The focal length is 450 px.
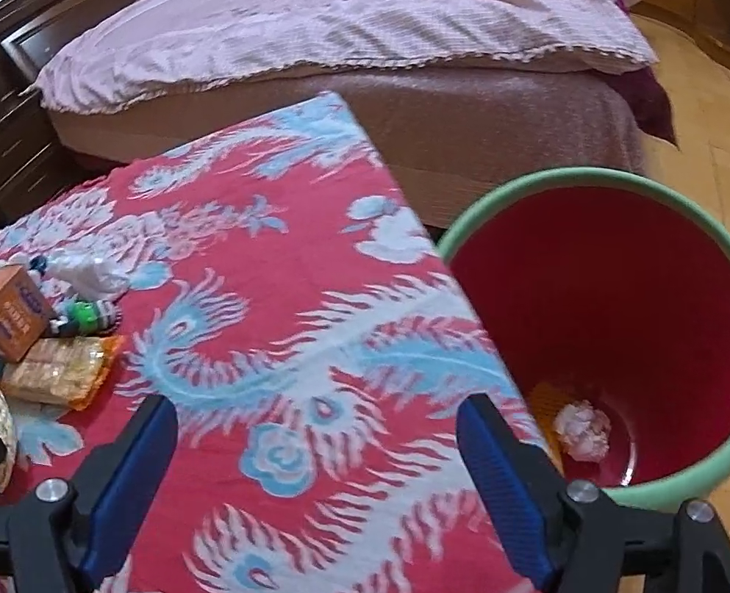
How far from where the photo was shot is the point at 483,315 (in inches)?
14.48

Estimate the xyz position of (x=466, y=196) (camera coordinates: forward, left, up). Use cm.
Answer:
(74.8, -17.6, 16.9)

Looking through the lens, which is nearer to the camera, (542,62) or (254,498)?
(254,498)

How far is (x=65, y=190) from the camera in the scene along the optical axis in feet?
4.99

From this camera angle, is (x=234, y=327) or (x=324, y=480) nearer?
(x=324, y=480)

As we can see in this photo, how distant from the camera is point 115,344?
0.23 meters

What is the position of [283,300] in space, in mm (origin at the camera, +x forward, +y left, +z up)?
(249, 45, -3)

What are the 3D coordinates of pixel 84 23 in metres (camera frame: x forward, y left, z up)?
(1.505, 1.263, 1.277)

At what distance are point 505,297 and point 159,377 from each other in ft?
0.89

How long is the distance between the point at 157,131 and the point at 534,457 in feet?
4.16

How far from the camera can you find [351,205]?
0.29 meters

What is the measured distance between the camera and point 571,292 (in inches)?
14.37

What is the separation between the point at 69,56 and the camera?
1.32 m

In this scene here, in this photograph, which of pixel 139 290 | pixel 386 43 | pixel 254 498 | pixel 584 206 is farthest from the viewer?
pixel 386 43

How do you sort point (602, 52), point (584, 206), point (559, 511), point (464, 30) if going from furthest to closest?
point (464, 30) > point (602, 52) > point (584, 206) > point (559, 511)

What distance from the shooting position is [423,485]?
0.554 feet

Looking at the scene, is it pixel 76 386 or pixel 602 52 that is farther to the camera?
pixel 602 52

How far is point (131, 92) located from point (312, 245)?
3.604ft

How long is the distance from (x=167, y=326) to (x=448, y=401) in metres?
0.17

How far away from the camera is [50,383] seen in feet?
0.70

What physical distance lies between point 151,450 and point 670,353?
387 millimetres

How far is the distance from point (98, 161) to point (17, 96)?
57.6 cm

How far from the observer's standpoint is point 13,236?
1.294 ft
